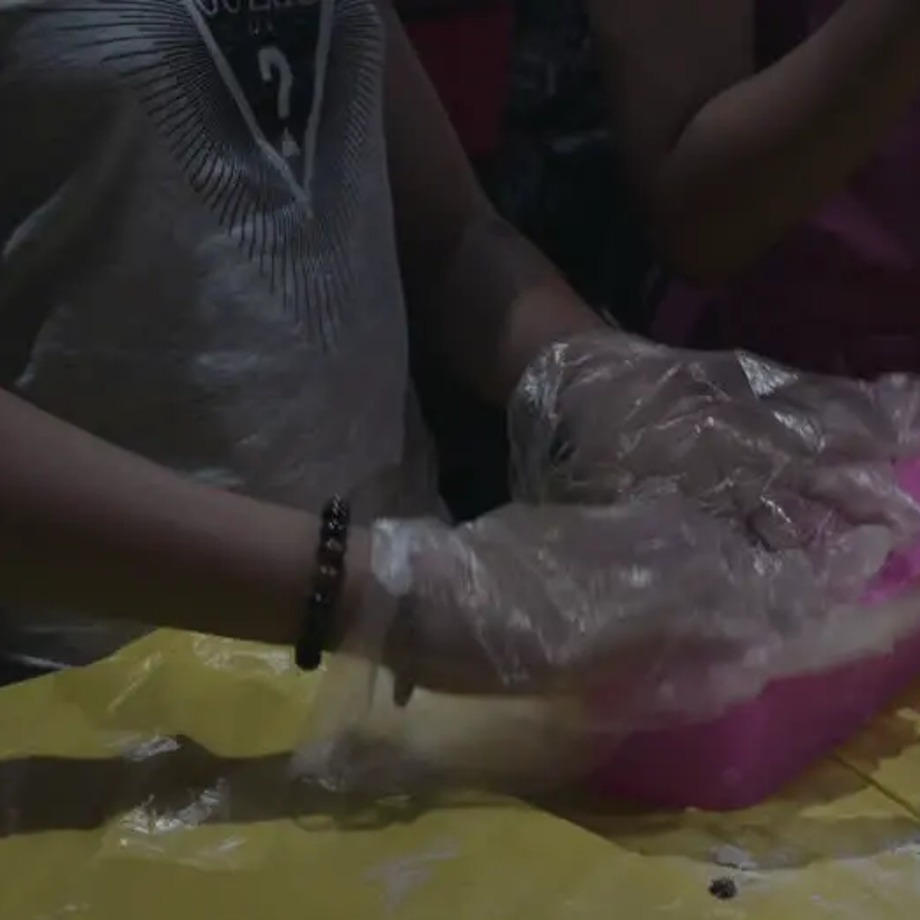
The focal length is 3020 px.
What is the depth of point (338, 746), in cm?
106.8
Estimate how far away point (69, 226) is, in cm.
113.1
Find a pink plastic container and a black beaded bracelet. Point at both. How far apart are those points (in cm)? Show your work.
Pink plastic container: pixel (814, 698), depth ~ 109.3 cm
Black beaded bracelet: pixel (325, 587), depth ~ 104.8 cm
Gap in the image plane ~ 17.4 cm
Depth gap = 109.3 - 104.8 = 4.5 cm
Straight-line distance = sqrt(gap in the image plane**2 + depth gap**2) = sqrt(17.4**2 + 4.5**2) = 18.0 cm
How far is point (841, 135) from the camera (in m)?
1.30
